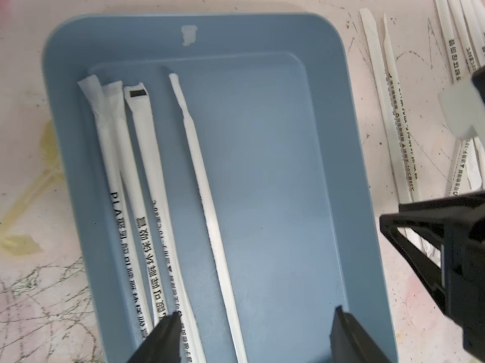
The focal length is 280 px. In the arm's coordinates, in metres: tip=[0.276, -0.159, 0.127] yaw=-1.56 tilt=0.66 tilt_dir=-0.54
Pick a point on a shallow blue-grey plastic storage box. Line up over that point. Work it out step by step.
Shallow blue-grey plastic storage box: at (261, 68)
Spot straight below the gripper: (200, 264)
Offset right in the image ≈ 0.044 m
Offset up in the image ≈ 0.139 m
Image right, in the arm's axes = (cos(yaw), sin(yaw)) = (cos(-1.56), sin(-1.56)) = (0.011, -1.000)
Image up, in the arm's axes = (-sin(yaw), cos(yaw)) = (1.000, 0.011)
Move = offset right · image right + offset up · image up = 0.044 · (0.011, -1.000) + 0.139 · (1.000, 0.011) = (0.139, -0.042) m
Goal = tip + move = (0.276, -0.159) + (0.139, -0.042) = (0.415, -0.201) m
Distance to move = √(0.139² + (-0.042)²) = 0.145 m
Already lined up (within 0.02 m)? 0.145 ≥ 0.02, so no
